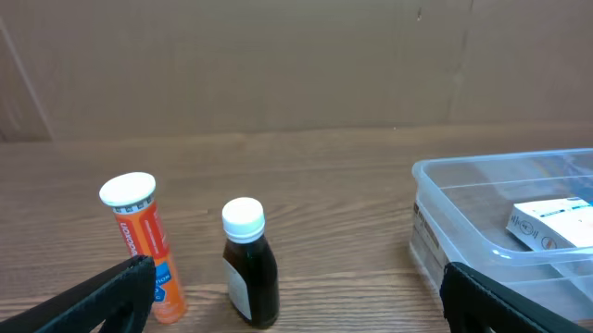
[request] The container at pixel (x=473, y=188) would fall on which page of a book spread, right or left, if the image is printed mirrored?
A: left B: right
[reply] A
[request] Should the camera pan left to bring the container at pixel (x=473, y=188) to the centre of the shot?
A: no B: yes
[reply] A
